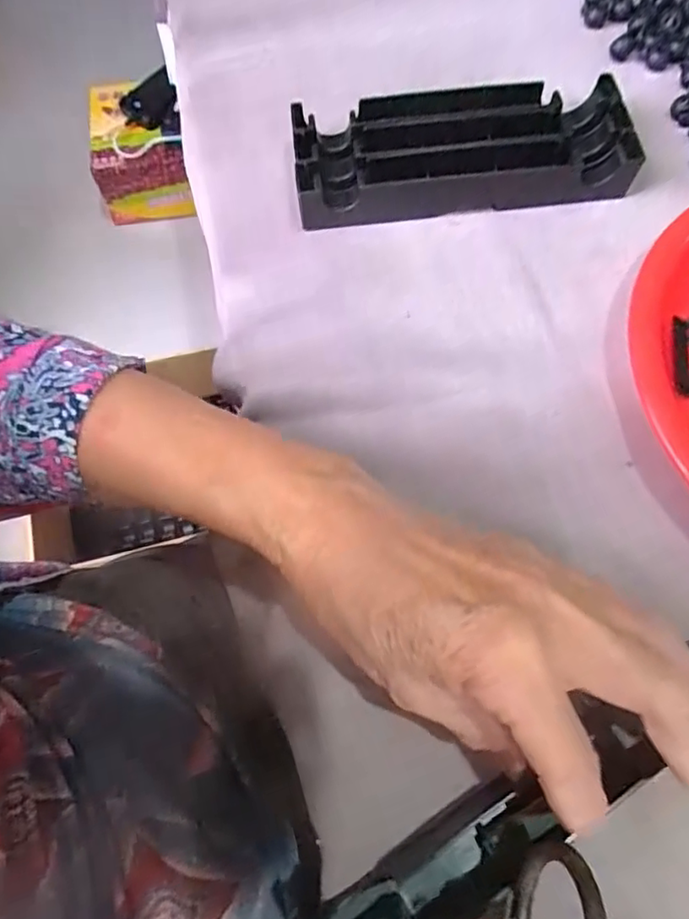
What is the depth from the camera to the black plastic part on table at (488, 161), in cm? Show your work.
Edge pixels: (294, 170), (640, 139)
Actual size across the line of sight ≈ 20.7 cm
Size in pixels = √((640 - 294)² + (170 - 139)²) = 347 px
Focal length ≈ 590 px
Depth = focal length · actual size / size in pixels = 590 · 20.7 / 347 = 35.2 cm
